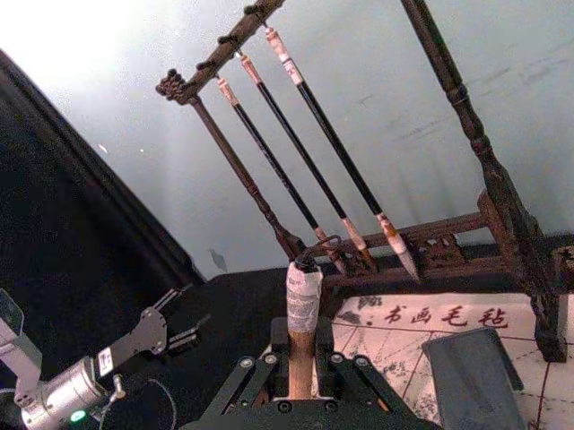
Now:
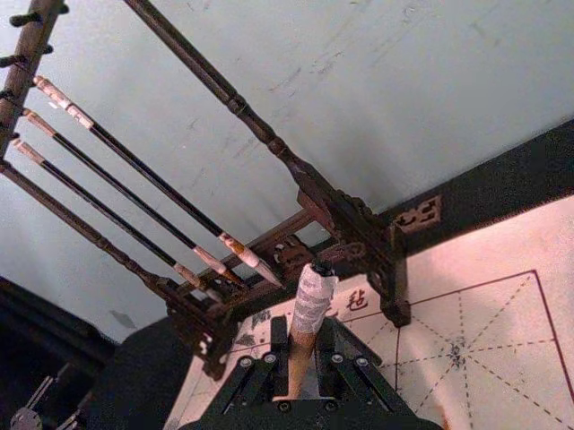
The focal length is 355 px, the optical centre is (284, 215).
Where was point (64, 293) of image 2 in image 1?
[177, 222]
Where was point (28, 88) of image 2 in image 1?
[250, 35]
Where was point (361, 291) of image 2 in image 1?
[501, 311]
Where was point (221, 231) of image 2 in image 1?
[381, 211]
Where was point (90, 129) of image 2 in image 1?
[297, 85]
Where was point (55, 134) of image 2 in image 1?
[259, 83]
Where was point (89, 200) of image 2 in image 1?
[263, 149]
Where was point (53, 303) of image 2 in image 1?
[164, 227]
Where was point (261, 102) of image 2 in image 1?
hidden
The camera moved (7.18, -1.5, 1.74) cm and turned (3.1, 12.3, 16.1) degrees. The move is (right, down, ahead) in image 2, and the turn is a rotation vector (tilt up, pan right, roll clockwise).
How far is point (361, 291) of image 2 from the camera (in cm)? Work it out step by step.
Same point in image 1: (501, 311)
Lens distortion: small
Without the rotation = (501, 311) rotated by (-3.1, -12.3, -16.1) degrees = (428, 272)
Disparity in x = 428 - 361 = 67 px
Pixels from centre = 428 - 284 = 144 px
Depth = (focal length * move right - pixels from centre * move ahead) / disparity = (355 * 7.18 - 144 * 1.74) / 67 = (2548.9 - 250.56) / 67 = 2298.34 / 67 = 34.3 cm
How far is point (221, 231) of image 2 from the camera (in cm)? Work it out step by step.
Same point in image 1: (381, 211)
Lens distortion: small
Without the rotation = (381, 211) rotated by (-3.1, -12.3, -16.1) degrees = (301, 214)
Disparity in x = 301 - 221 = 80 px
Pixels from centre = 301 - 284 = 17 px
Depth = (focal length * move right - pixels from centre * move ahead) / disparity = (355 * 7.18 - 17 * 1.74) / 80 = (2548.9 - 29.58) / 80 = 2519.32 / 80 = 31.5 cm
